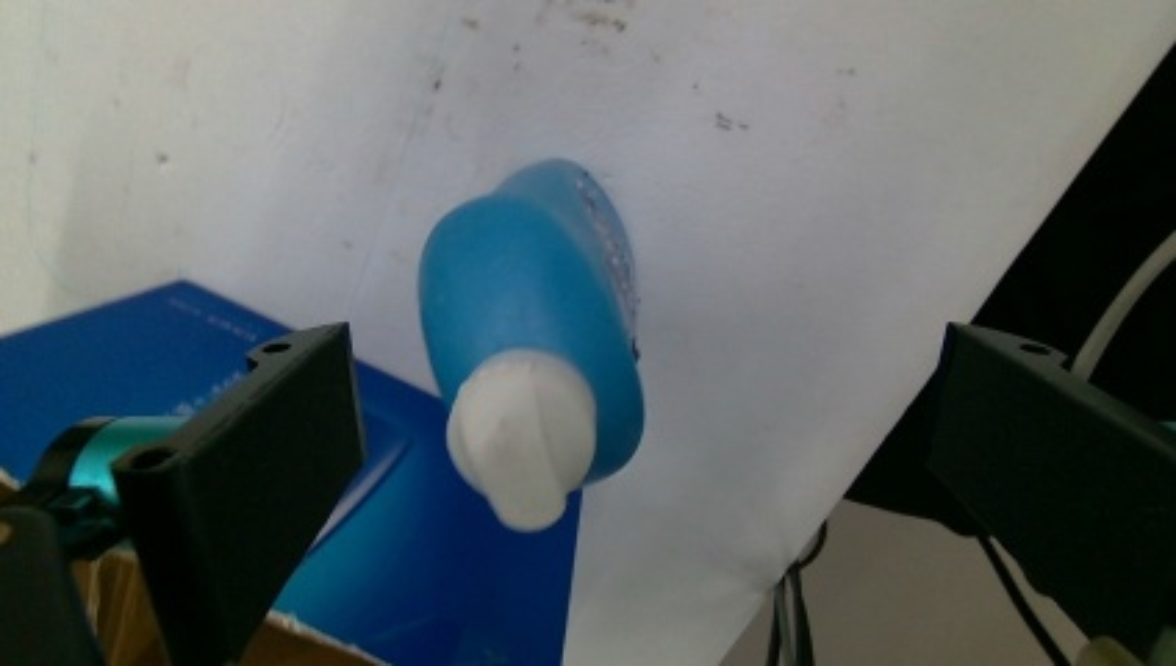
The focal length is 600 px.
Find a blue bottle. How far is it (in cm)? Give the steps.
Pixel: (528, 295)
Edge pixels: (434, 368), (632, 326)
Apparent span = √((632 - 434)² + (368 - 326)²) = 202 px
Actual span ≈ 5.3 cm
Depth = focal length × actual span / apparent span = 600 × 5.3 / 202 = 15.7 cm
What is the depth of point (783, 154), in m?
0.295
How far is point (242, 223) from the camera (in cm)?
32.2
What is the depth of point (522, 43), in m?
0.286
